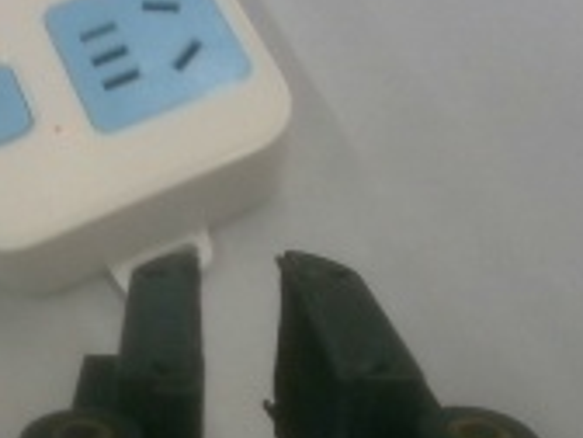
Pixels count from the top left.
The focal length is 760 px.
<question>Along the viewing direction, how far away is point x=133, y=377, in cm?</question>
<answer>I'd estimate 7.3 centimeters.</answer>
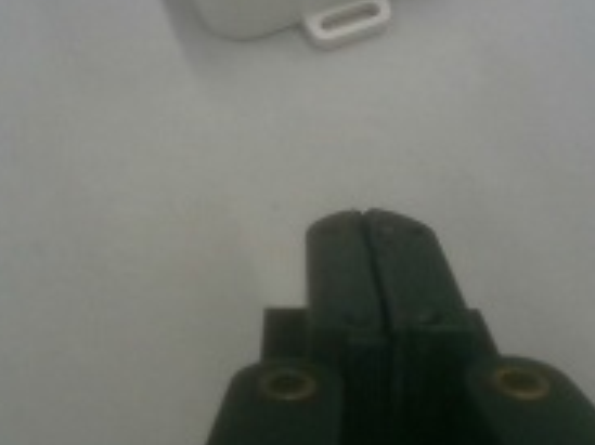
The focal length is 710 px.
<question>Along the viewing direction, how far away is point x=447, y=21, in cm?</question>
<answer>I'd estimate 18.8 centimeters.</answer>
